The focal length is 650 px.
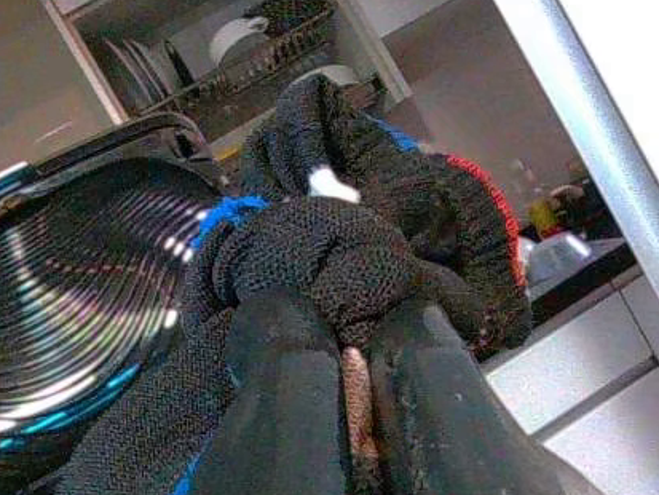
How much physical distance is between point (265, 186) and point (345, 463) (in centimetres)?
8.0

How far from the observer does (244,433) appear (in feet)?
0.21

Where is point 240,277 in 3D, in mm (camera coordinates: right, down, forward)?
(-15, 5, 109)

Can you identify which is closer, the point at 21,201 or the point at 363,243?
the point at 363,243

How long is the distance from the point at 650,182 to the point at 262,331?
0.778 ft

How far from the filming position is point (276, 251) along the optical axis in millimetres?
107

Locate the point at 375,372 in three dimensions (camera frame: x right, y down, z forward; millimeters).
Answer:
(6, 16, 84)

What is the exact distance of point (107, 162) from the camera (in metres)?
0.70

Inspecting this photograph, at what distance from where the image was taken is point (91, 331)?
0.67m

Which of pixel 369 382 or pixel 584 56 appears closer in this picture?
pixel 369 382

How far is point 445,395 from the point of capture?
6.8cm

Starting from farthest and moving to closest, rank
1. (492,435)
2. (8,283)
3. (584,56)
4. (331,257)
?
(8,283), (584,56), (331,257), (492,435)

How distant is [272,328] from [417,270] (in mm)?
27

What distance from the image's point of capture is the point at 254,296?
10.1 cm

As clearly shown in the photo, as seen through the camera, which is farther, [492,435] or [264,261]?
[264,261]

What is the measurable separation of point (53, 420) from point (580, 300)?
0.56 metres

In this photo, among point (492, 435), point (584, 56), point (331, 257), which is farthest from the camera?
point (584, 56)

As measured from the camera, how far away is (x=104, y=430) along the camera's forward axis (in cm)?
10.8

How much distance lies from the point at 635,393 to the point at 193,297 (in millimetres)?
868

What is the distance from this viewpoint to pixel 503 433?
64 mm

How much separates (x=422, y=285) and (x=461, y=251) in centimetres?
3.0

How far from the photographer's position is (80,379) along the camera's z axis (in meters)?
0.67

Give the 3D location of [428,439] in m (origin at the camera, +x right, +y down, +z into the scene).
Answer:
(0.010, 0.019, 0.063)
